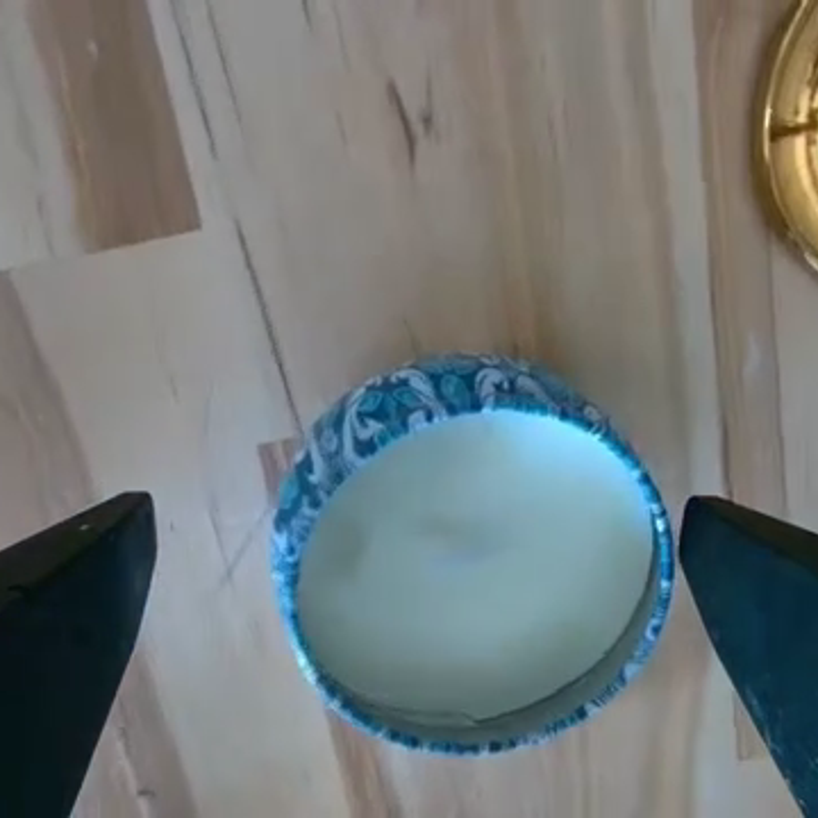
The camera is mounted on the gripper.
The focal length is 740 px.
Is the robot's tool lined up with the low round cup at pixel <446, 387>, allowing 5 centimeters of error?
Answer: yes
